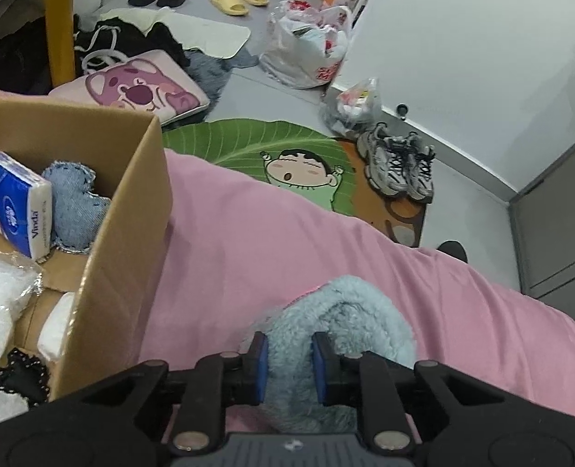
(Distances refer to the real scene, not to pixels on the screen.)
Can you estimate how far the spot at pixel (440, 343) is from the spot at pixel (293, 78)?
Straight line: 1092 mm.

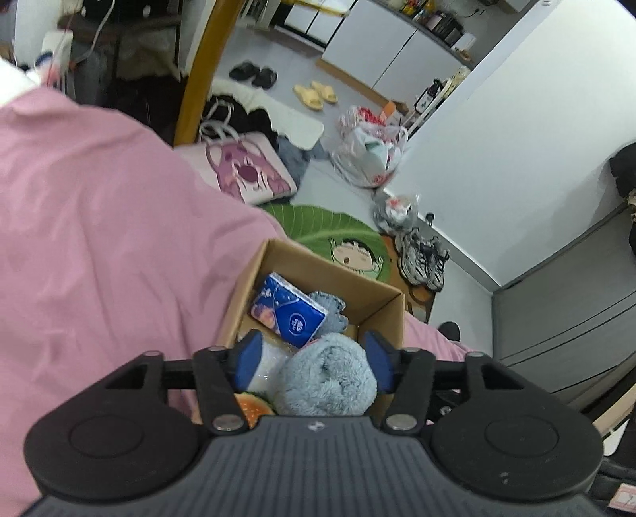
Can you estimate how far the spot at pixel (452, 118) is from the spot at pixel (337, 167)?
Straight line: 569 mm.

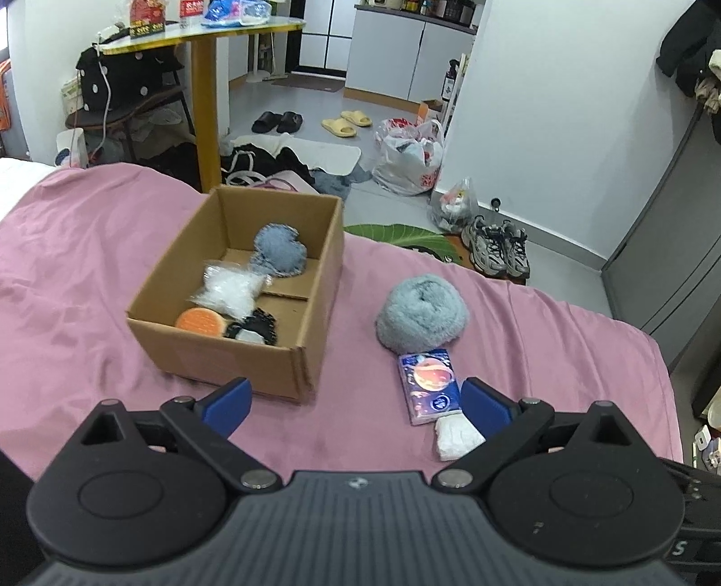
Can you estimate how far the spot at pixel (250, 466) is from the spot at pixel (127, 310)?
Straight line: 239 mm.

